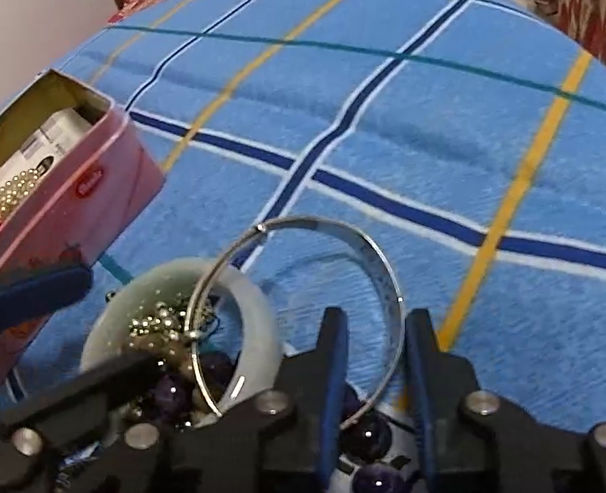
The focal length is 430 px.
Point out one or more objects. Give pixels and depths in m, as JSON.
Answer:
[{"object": "blue plaid sheet", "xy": [451, 157], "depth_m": 0.144}]

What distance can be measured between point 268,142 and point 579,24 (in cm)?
63.0

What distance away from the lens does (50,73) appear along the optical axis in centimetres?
24.4

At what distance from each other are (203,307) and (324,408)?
0.214 ft

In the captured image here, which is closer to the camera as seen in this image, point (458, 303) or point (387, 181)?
point (458, 303)

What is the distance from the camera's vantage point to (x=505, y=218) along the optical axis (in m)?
0.123

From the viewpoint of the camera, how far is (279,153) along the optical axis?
0.177 metres

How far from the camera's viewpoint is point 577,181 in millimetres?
117

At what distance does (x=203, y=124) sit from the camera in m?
0.210

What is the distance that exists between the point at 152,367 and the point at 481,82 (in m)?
0.164

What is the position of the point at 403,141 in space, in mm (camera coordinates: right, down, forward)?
(38, -40, 157)

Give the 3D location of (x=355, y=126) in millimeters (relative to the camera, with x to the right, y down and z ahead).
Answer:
(21, -50, 170)

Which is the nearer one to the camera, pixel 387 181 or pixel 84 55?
pixel 387 181

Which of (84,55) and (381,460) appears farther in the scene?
(84,55)

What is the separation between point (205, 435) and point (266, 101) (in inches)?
6.48

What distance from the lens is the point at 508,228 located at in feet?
0.397

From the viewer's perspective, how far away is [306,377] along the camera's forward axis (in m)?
0.092

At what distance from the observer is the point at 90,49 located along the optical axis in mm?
332
